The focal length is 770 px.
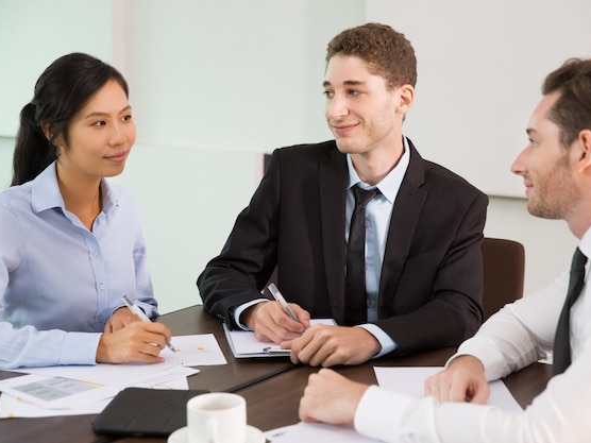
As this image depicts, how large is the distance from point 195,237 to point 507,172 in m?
1.75

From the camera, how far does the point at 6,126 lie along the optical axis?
190 inches

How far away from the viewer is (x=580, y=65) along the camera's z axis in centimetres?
141

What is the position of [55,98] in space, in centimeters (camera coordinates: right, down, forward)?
(-61, -31, 198)

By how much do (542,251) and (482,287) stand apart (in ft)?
3.76

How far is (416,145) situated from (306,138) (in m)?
0.67

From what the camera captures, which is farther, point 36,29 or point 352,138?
point 36,29

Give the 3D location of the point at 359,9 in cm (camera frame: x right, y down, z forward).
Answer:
(29, -95, 347)

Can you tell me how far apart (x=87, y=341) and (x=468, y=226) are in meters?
1.05

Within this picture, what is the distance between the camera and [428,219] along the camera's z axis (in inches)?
83.3

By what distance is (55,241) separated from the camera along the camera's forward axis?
1.97m

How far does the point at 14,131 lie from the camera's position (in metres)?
4.77

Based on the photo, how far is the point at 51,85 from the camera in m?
1.98

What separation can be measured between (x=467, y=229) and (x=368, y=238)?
27cm

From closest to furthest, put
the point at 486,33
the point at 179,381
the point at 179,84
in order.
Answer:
the point at 179,381
the point at 486,33
the point at 179,84

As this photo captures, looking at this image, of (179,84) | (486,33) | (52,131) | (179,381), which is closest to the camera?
(179,381)

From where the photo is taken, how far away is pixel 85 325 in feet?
6.65

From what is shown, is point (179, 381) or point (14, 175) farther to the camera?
point (14, 175)

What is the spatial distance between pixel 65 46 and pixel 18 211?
9.18 feet

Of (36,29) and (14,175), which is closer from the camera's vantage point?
(14,175)

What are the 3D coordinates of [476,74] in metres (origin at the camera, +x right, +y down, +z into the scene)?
(0.72, -0.59, 3.08)

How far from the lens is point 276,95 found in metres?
3.80

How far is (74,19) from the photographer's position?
14.4 feet
